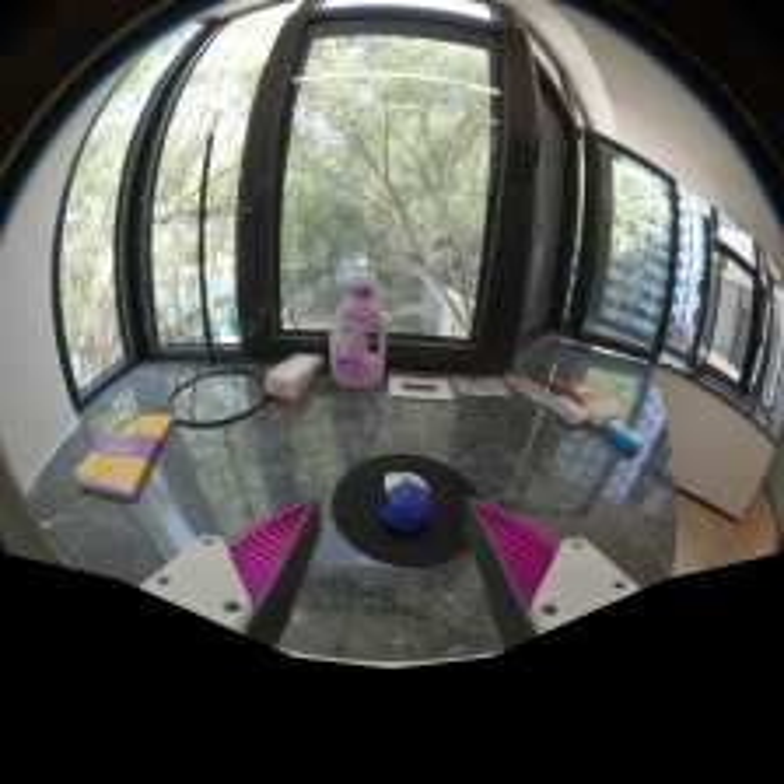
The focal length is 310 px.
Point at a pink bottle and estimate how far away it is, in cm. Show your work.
Position in the image: (351, 362)
Edge pixels: (357, 271), (357, 386)
Size in the image = 386 - 271 = 115 px
True size ≈ 26.1 cm
Distance = focal length * true size / size in the image = 310 * 26.1 / 115 = 70.4 cm
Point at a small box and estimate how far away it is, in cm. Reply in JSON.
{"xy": [288, 383], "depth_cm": 62.4}
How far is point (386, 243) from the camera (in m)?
0.724
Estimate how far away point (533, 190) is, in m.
0.581
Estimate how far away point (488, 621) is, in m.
0.252
